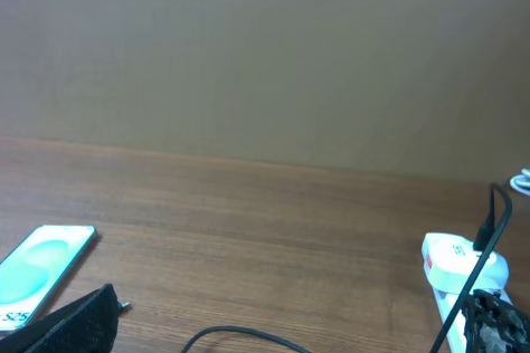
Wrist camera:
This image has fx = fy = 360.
* **forward reach from the fingertips to the phone:** 16.8 centimeters
* **the phone sideways distance from gripper:** left by 25.2 centimeters
